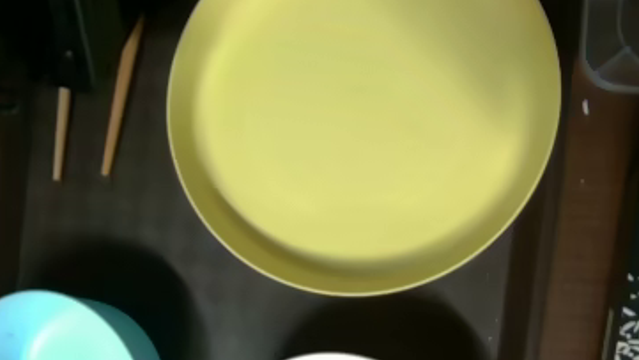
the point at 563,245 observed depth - 27.3 cm
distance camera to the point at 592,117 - 27.5 cm
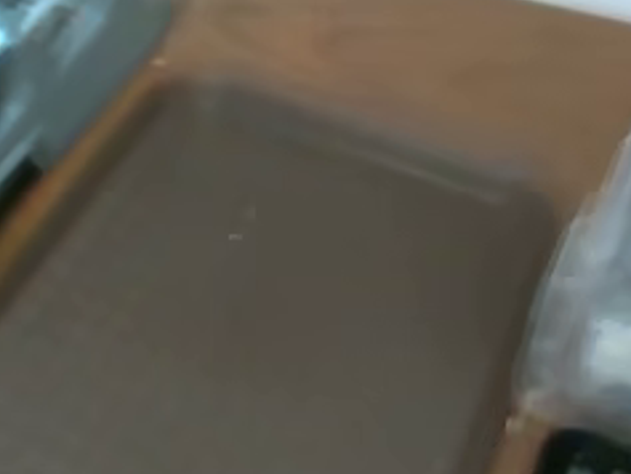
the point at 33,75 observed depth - 53.6 cm
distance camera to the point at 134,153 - 58.7 cm
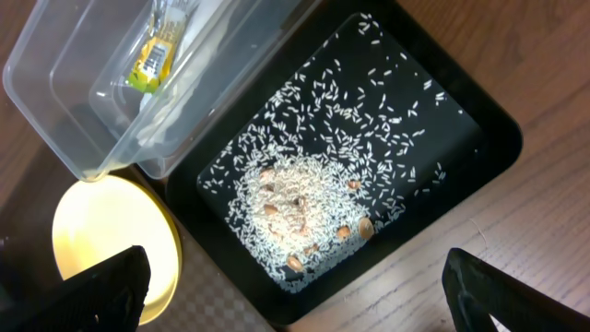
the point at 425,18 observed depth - 24.8 cm
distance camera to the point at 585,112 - 22.7 cm
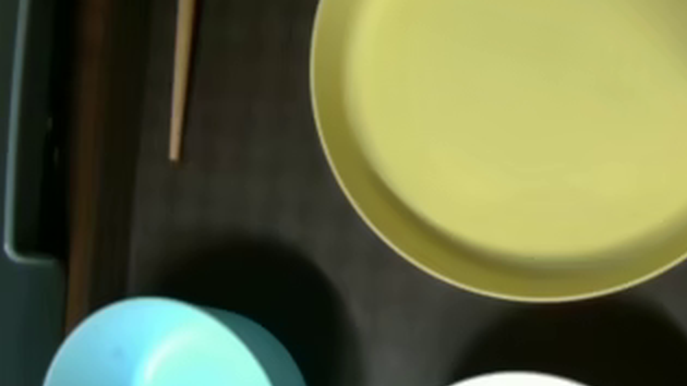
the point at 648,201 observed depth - 25.7 cm
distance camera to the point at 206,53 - 34.1 cm
